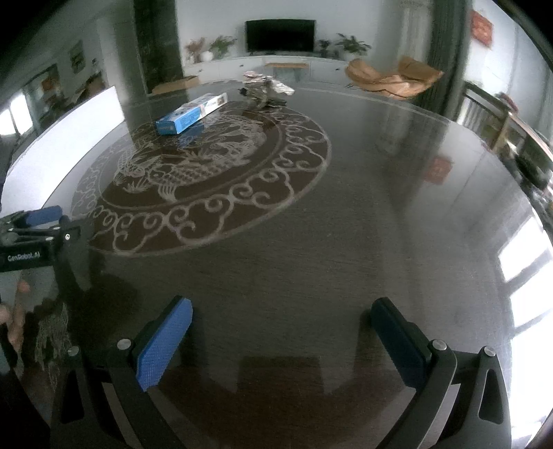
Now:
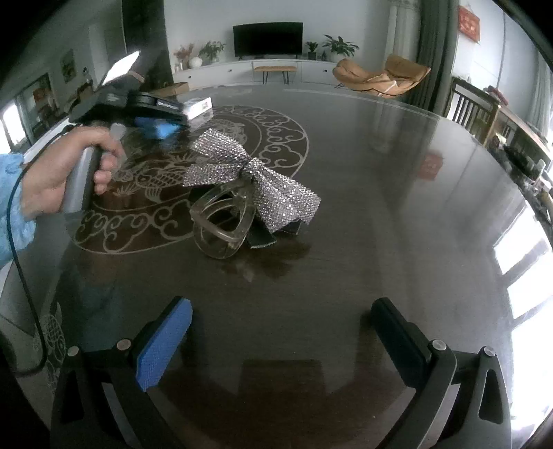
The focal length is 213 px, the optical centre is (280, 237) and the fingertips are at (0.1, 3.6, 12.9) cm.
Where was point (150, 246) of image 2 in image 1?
[164, 249]
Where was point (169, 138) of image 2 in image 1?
[183, 132]
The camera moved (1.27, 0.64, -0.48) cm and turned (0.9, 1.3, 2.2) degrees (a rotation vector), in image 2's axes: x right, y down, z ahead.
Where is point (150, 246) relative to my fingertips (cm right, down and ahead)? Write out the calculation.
Match in image 1: (164, 249)
Lens distortion: significant, but it mostly cancels in the depth
Corrected for the turn = (164, 249) rotated by (-0.9, -1.3, -2.2) degrees = (158, 257)
Disparity in y = 257 − 246 = 11 px
Pixels from centre = 257 − 237 = 20 px
Depth = (focal length × move down − pixels from centre × move ahead) ÷ disparity = (213 × 0.64 − 20 × (-0.48)) ÷ 11 = (136.32 − (-9.6)) ÷ 11 = 145.92 ÷ 11 = 13.3 cm
Right of the camera ≈ -9.3 cm
Down from the camera ≈ 0.7 cm
From the fingertips = (right, down, depth) − fingertips = (-9.3, 0.7, 13.3) − (0.1, 3.6, 12.9) = (-9.4, -2.9, 0.4) cm
If I closed now, would that point be between the fingertips? no
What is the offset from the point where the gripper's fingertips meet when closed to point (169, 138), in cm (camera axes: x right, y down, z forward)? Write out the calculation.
Match in image 1: (183, 132)
Lens distortion: too large to triangulate
Estimated depth ≈ 24.2 cm
Right of the camera ≈ -15.3 cm
Down from the camera ≈ -13.6 cm
From the fingertips = (right, down, depth) − fingertips = (-15.3, -13.6, 24.2) − (0.1, 3.6, 12.9) = (-15.4, -17.2, 11.3) cm
If I closed now, would that point be between the fingertips? no
